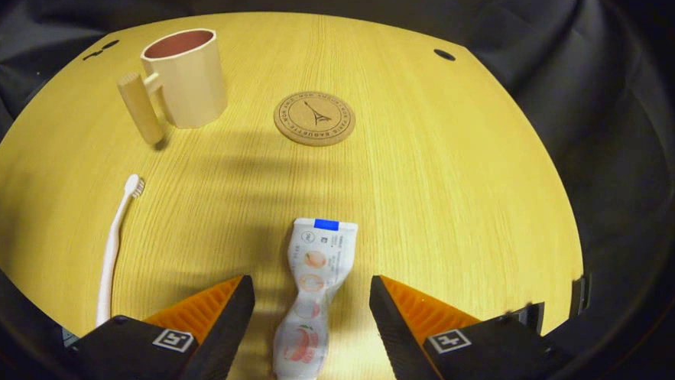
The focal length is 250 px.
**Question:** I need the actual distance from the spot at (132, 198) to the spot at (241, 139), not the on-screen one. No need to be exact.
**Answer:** 13 centimetres.

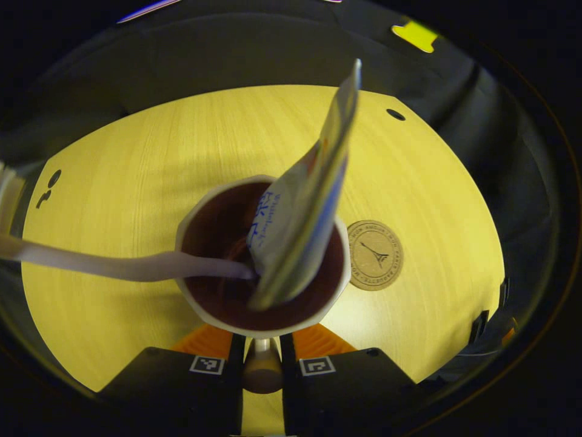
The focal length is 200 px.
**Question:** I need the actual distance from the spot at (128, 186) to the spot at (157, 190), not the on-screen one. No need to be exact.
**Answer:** 6 centimetres.

